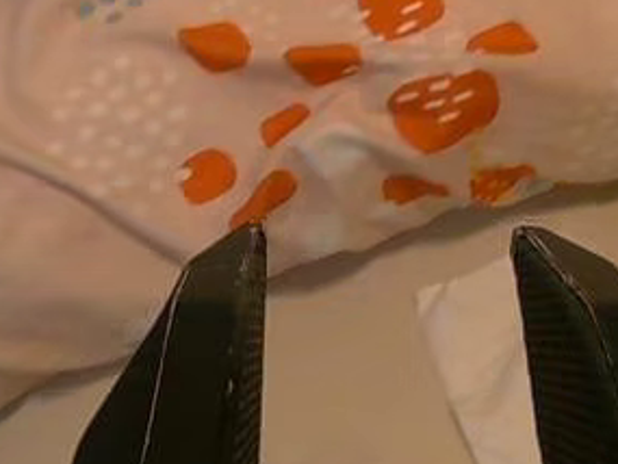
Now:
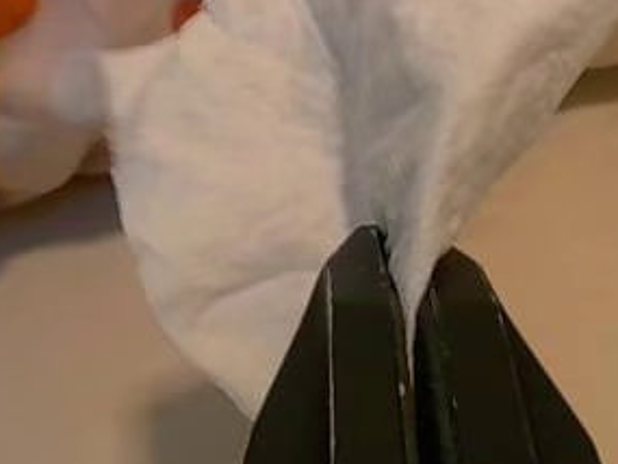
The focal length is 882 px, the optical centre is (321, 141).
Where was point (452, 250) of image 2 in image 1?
on the gripper
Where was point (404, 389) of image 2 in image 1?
on the gripper
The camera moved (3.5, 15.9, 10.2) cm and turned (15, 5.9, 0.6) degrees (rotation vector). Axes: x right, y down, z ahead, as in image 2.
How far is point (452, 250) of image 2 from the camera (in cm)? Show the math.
Same point in image 1: it moves with the camera, so can't triangulate
Estimated depth: about 10.1 cm
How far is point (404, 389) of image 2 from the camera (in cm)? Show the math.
Same point in image 1: it moves with the camera, so can't triangulate
Estimated depth: about 7.7 cm
